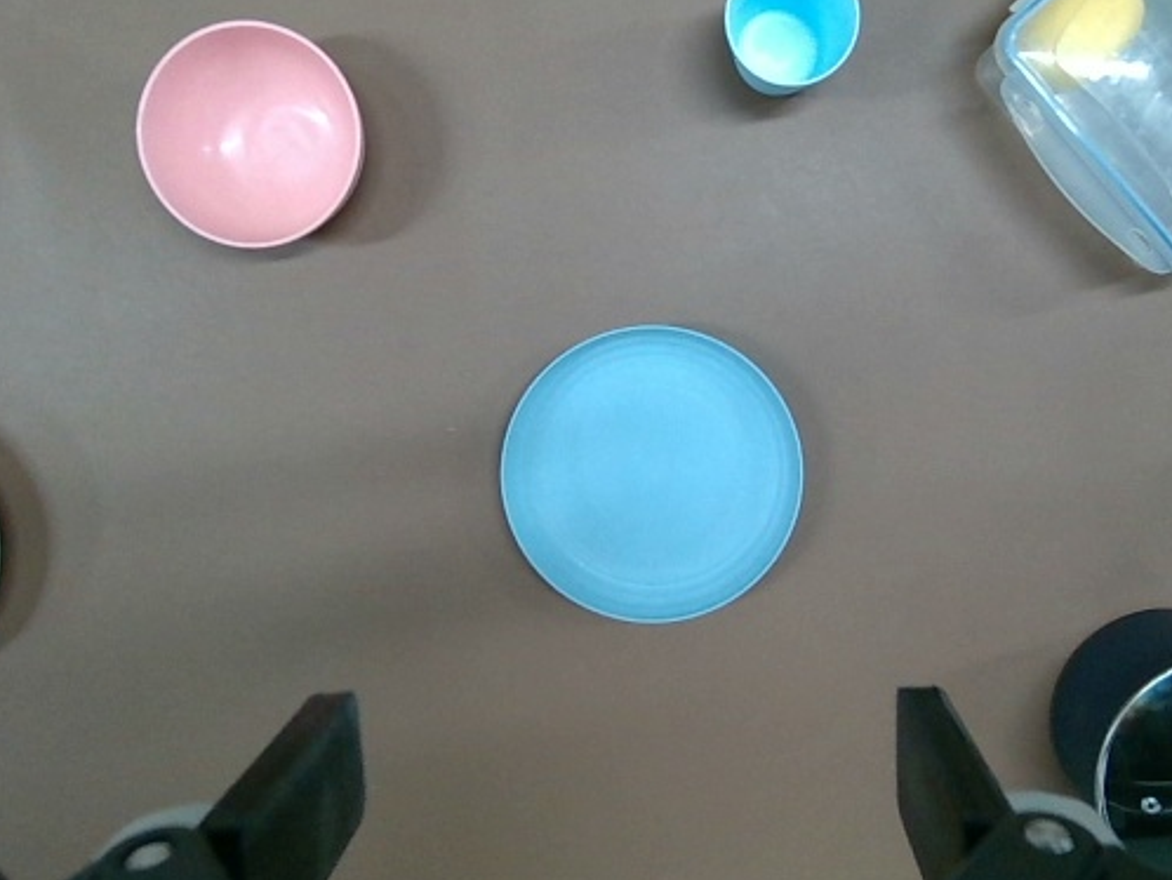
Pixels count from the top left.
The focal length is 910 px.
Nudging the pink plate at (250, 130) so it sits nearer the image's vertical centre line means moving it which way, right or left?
right

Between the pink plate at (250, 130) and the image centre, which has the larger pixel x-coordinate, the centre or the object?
the centre

